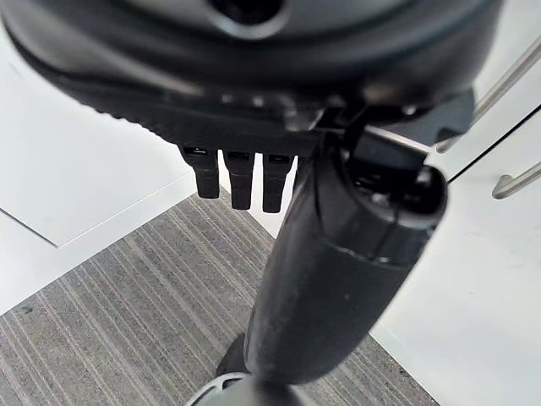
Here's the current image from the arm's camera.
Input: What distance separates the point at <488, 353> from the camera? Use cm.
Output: ~35.3cm
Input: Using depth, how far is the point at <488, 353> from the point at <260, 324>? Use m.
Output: ~0.429m
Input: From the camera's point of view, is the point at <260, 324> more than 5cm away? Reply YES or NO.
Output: YES
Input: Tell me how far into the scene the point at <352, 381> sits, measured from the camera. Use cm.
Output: ~56.6cm
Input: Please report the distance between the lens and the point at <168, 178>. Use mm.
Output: ~615mm
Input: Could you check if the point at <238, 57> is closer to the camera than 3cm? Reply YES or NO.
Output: NO
